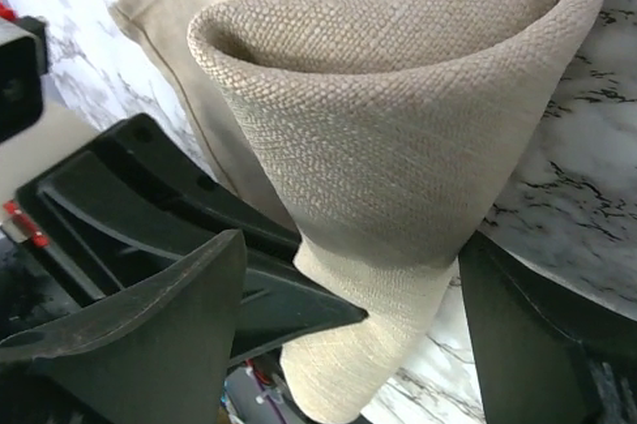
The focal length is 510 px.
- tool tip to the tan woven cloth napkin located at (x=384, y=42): 7.6 centimeters
